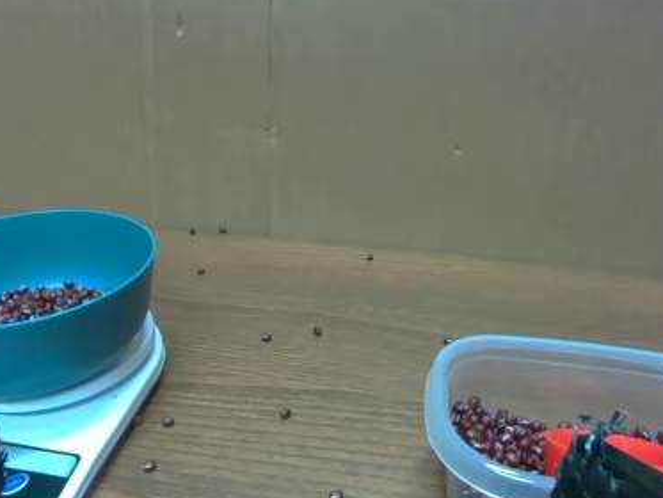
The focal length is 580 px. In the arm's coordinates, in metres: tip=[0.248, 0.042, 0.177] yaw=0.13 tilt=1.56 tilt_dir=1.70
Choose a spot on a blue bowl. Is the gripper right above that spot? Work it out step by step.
Blue bowl: pixel (22, 360)
Going straight down, the gripper lands: below the picture
Offset right in the picture ≈ -0.140 m
Offset up in the picture ≈ 0.183 m
Picture right, in the arm's axes = (cos(yaw), sin(yaw)) = (cos(0.13), sin(0.13)) = (0.992, 0.130)
Picture up, in the arm's axes = (-sin(yaw), cos(yaw)) = (-0.130, 0.992)
Move = offset right × picture right + offset up × picture up = -0.140 × (0.992, 0.130) + 0.183 × (-0.130, 0.992) = (-0.163, 0.163) m
Goal = tip + move = (0.248, 0.042) + (-0.163, 0.163) = (0.085, 0.205) m
Length of the move = √((-0.163)² + 0.163²) = 0.231 m
Lined up (within 0.02 m)? 0.231 ≥ 0.02, so no
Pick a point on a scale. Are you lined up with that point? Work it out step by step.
Scale: pixel (64, 429)
Going straight down, the gripper lands: below the picture
Offset right in the picture ≈ -0.128 m
Offset up in the picture ≈ 0.190 m
Picture right, in the arm's axes = (cos(yaw), sin(yaw)) = (cos(0.13), sin(0.13)) = (0.992, 0.130)
Picture up, in the arm's axes = (-sin(yaw), cos(yaw)) = (-0.130, 0.992)
Move = offset right × picture right + offset up × picture up = -0.128 × (0.992, 0.130) + 0.190 × (-0.130, 0.992) = (-0.152, 0.172) m
Goal = tip + move = (0.248, 0.042) + (-0.152, 0.172) = (0.096, 0.214) m
Length of the move = √((-0.152)² + 0.172²) = 0.230 m
Lined up (within 0.02 m)? 0.230 ≥ 0.02, so no
